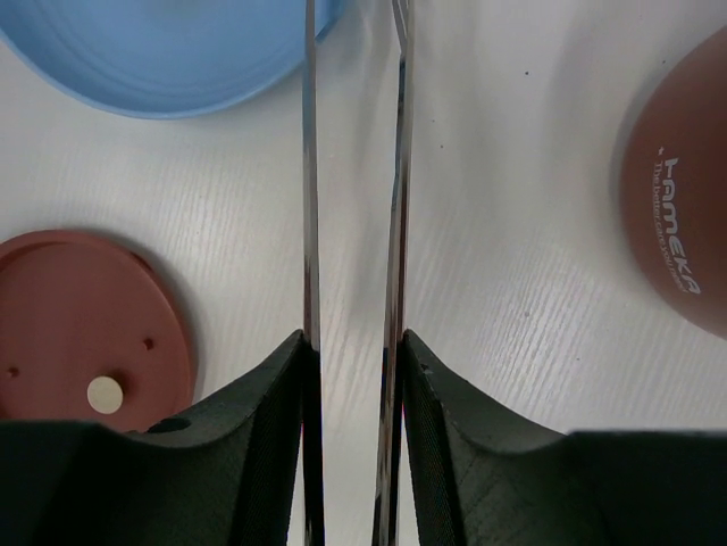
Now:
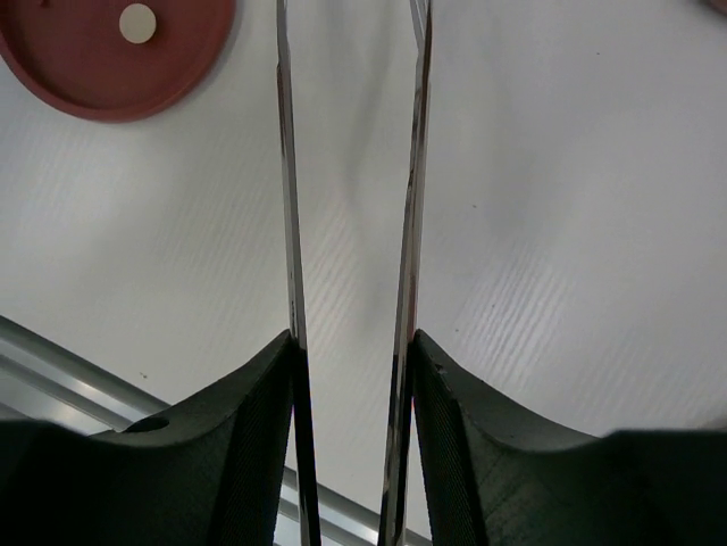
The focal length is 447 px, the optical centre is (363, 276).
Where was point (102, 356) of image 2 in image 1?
out of view
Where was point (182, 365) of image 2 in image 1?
out of view
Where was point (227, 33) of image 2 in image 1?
[194, 388]
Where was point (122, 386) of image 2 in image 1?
out of view
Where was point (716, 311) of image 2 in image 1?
out of view
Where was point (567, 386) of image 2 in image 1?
out of view
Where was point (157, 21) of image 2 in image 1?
[123, 381]
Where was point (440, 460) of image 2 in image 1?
on the gripper
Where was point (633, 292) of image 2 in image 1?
out of view
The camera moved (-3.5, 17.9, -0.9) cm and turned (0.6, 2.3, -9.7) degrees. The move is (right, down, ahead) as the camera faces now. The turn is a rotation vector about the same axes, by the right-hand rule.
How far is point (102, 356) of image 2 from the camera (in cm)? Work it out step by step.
Same point in image 1: out of view, so can't triangulate
Depth ≈ 27.4 cm
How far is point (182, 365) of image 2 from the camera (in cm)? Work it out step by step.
Same point in image 1: out of view, so can't triangulate
Depth ≈ 27.1 cm
